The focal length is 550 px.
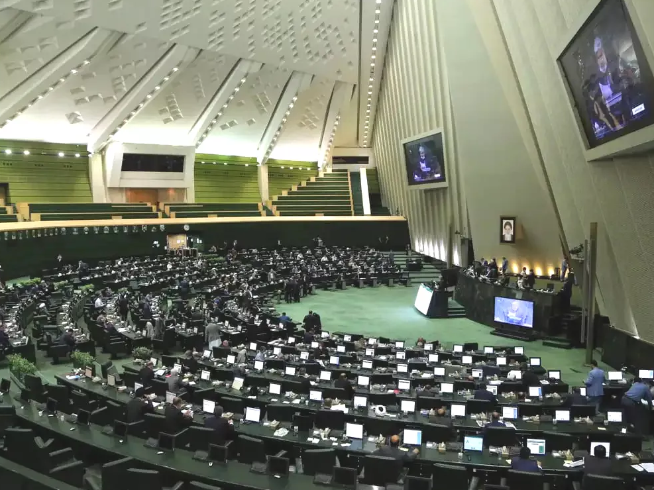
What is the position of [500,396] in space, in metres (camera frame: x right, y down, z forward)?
(3.26, 2.86, 10.45)

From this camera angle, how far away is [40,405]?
9.19 meters

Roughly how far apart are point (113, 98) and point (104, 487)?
1088 inches

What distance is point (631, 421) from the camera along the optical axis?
948 cm

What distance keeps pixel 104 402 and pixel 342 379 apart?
4.33 m

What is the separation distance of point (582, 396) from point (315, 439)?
16.6ft

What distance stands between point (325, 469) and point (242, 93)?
102 ft

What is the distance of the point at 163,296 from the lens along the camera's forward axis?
22.9m

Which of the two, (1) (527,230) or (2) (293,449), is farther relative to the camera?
(1) (527,230)

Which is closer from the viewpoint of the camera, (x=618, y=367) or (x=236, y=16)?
(x=618, y=367)

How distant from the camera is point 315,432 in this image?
27.3 ft

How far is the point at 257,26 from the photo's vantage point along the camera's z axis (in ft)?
94.4

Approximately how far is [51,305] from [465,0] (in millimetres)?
18000

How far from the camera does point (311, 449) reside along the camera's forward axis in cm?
749

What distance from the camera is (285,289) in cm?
2504

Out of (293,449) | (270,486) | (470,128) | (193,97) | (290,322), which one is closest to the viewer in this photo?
(270,486)

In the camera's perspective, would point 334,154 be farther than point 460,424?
Yes

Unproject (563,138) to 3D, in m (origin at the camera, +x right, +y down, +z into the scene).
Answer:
(6.18, -2.80, 14.70)

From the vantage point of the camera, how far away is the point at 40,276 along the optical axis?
26.3 meters

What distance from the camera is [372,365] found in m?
12.6

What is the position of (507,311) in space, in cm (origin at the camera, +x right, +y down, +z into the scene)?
(612, 226, 1890)

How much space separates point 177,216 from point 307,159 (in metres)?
15.9

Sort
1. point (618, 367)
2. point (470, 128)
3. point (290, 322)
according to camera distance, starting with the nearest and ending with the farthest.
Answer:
point (618, 367) → point (290, 322) → point (470, 128)
